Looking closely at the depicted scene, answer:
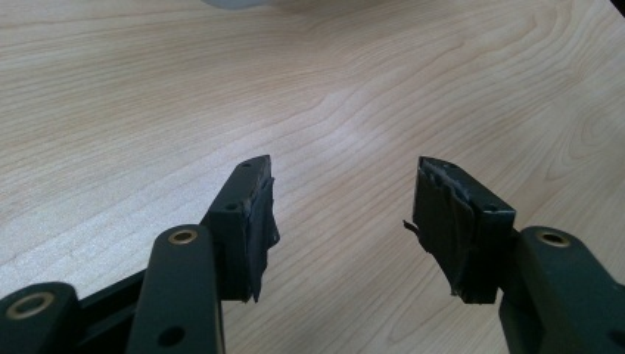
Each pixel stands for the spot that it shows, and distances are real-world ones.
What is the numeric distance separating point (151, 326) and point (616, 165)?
0.385 metres

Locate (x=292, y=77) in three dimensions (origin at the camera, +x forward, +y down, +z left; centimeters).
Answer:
(19.3, -6.0, 1.2)

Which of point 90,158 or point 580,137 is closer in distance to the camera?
point 90,158

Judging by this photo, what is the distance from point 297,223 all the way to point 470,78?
0.194 meters

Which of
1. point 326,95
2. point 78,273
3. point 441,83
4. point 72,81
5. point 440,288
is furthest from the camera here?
point 441,83

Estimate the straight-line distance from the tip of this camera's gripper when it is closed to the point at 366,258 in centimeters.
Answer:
7.2

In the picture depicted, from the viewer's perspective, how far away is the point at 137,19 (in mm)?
171

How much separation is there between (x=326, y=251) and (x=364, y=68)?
12.8 cm

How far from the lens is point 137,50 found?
0.165 m

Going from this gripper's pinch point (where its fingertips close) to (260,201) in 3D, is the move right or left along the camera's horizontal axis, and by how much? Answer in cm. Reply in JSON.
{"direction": "left", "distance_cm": 2.4}

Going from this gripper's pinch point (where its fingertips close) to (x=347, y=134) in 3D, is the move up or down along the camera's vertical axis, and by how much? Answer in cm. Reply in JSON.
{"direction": "up", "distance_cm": 2.7}

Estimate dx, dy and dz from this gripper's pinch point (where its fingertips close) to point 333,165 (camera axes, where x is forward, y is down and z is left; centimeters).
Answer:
(7.0, -0.8, -0.2)

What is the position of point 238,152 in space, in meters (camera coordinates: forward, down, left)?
(0.164, -0.013, 0.038)

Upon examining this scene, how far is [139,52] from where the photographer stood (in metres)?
0.165

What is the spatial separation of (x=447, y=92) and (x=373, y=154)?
0.306 ft

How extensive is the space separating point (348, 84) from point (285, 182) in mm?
83

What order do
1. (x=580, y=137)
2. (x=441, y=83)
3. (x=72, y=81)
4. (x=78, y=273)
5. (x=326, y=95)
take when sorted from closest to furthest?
(x=78, y=273) → (x=72, y=81) → (x=326, y=95) → (x=441, y=83) → (x=580, y=137)

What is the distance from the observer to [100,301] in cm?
6.3

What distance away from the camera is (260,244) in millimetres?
88

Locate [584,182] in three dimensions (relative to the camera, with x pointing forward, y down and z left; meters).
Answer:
(0.261, 0.004, -0.224)

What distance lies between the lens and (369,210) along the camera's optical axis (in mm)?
179

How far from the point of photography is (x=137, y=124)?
0.497 ft

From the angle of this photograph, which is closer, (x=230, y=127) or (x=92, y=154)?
(x=92, y=154)

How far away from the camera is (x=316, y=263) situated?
0.158 meters

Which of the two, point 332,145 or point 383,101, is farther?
point 383,101

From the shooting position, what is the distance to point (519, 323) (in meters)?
0.067

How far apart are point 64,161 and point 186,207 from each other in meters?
0.053
